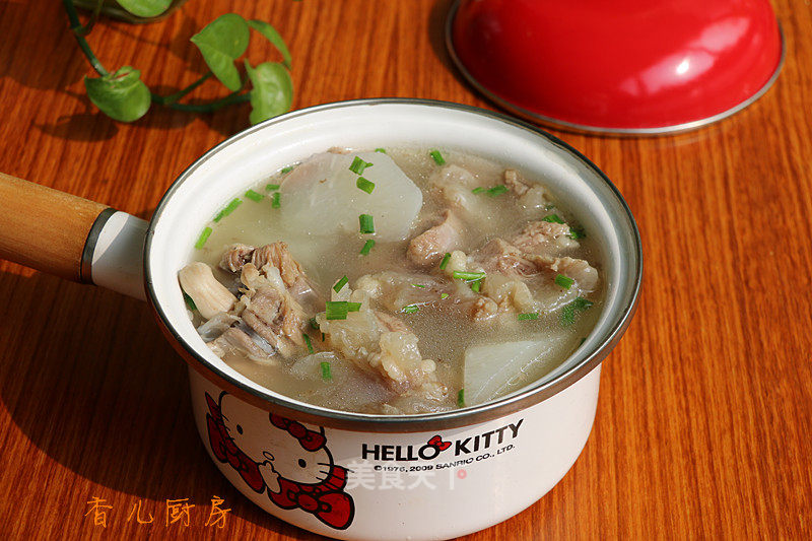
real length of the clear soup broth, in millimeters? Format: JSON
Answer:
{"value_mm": 155}
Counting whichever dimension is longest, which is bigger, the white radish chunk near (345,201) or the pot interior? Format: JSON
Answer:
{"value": "pot interior"}
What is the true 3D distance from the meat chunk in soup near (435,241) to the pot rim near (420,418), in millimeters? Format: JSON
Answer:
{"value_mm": 101}
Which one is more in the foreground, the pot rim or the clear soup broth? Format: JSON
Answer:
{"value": "pot rim"}
